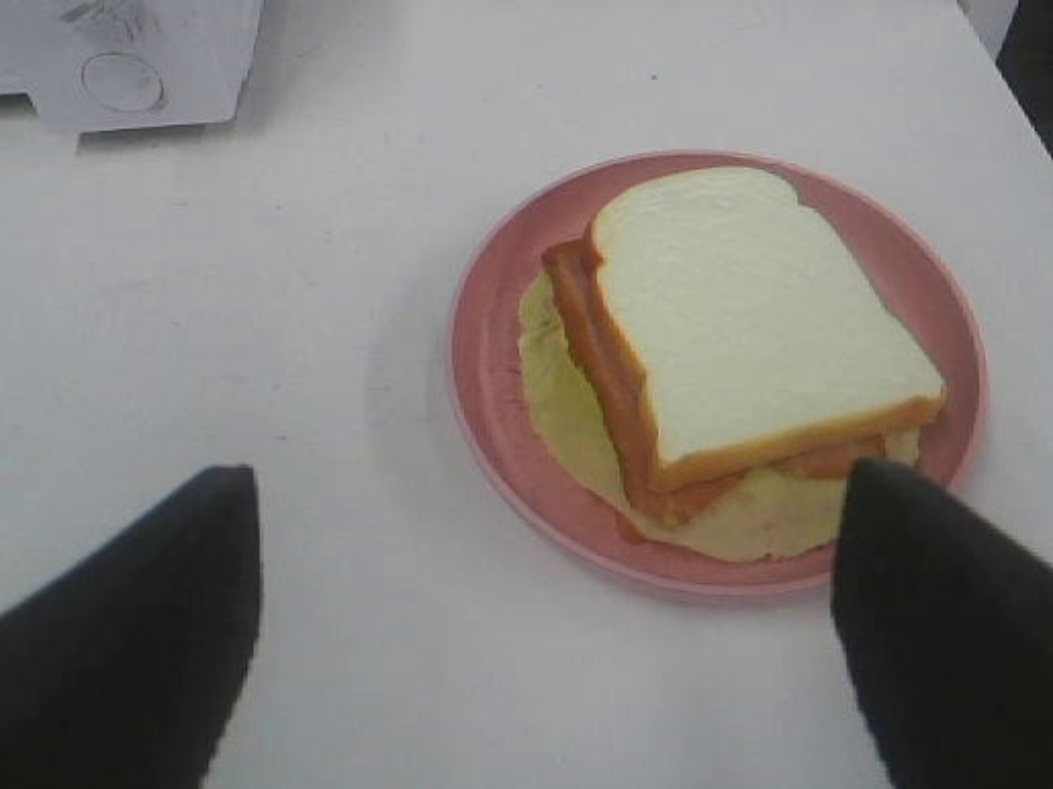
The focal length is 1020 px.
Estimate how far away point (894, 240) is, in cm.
43.4
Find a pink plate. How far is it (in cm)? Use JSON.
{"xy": [912, 285], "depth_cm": 42.3}
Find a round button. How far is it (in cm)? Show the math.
Position in the image: (123, 80)
Endpoints: (84, 82), (160, 82)
Apparent span = 160 - 84 = 76 px
Real span: about 3.5 cm
Depth = focal length * real span / apparent span = 1020 * 3.5 / 76 = 47.0 cm
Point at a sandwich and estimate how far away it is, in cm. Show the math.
Position in the image: (726, 346)
Endpoints: (582, 479), (855, 262)
Apparent span = sqrt((855 - 582)^2 + (479 - 262)^2) = 349 px
Real span: about 13.5 cm
Depth = focal length * real span / apparent span = 1020 * 13.5 / 349 = 39.5 cm
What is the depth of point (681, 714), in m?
0.336
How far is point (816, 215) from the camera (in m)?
0.416
